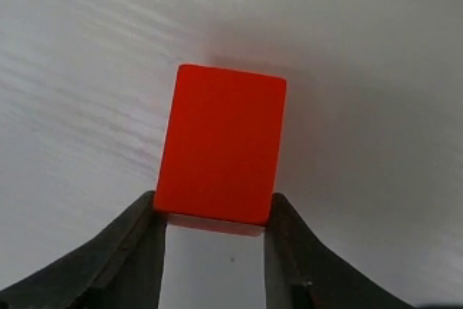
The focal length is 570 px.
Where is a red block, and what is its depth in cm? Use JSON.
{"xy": [217, 171], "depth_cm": 12.8}
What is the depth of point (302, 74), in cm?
14.1
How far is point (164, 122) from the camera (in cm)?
15.1
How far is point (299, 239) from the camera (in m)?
0.107
